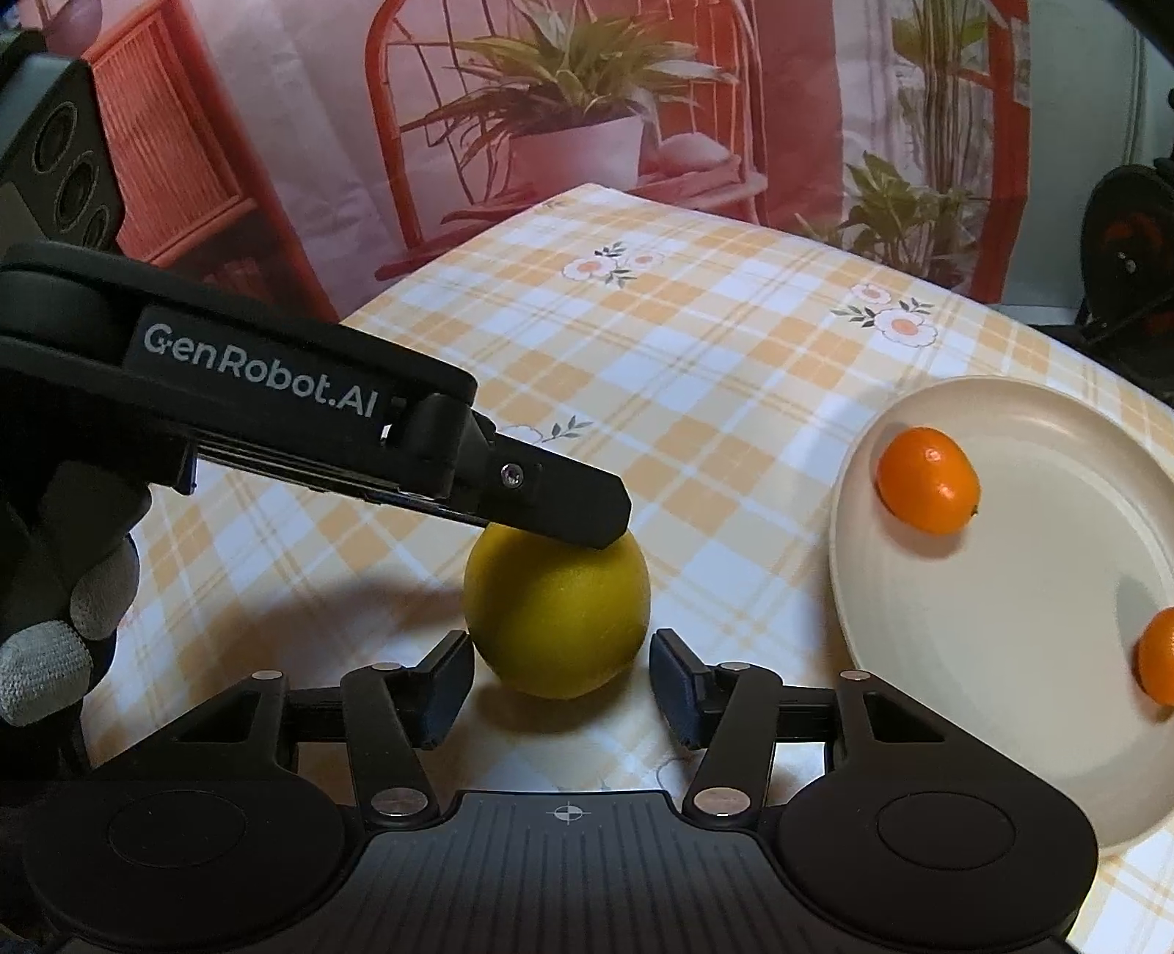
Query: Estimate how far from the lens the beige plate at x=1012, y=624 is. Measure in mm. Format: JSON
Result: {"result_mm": 141}
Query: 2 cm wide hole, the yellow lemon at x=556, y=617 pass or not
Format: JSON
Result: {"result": false}
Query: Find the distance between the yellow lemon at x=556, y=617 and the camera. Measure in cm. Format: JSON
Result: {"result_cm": 12.2}
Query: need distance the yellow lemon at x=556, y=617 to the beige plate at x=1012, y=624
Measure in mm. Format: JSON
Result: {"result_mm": 162}
